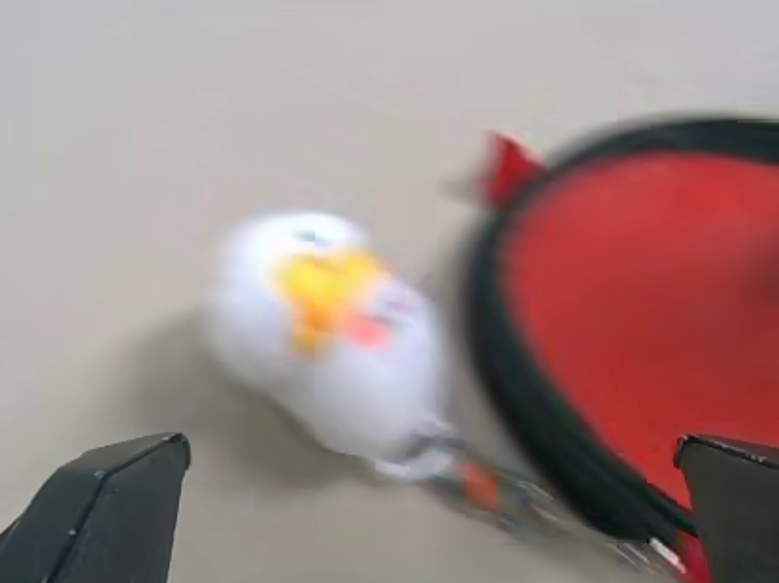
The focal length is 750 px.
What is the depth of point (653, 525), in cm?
16.9
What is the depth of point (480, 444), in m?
0.201
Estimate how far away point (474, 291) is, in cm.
21.9
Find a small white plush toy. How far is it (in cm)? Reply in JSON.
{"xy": [314, 325], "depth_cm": 16.9}
